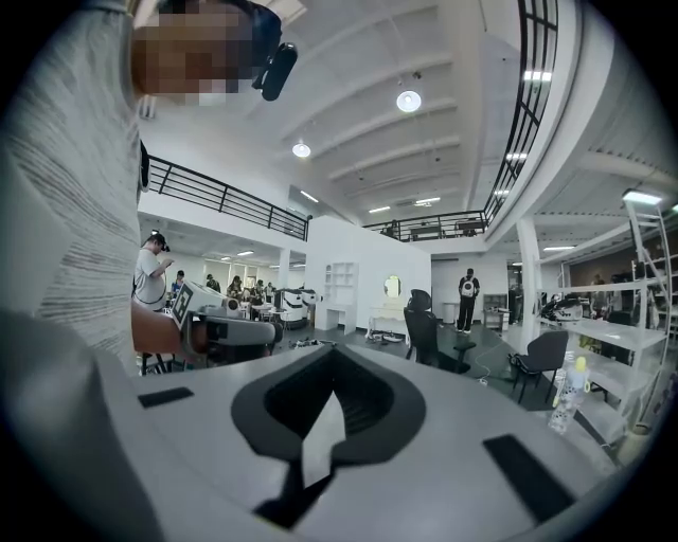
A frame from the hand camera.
camera distance: point [382, 318] less than point [361, 239]? (yes/no)
yes
From this vantage point, how far off is point [456, 140] (meters)? Just the number.
3.86
What distance is point [224, 203] from the camera at (meters)? Just the number.
3.63
Can you tell how far point [444, 166] is from the camera (meters)? Just the number.
5.14
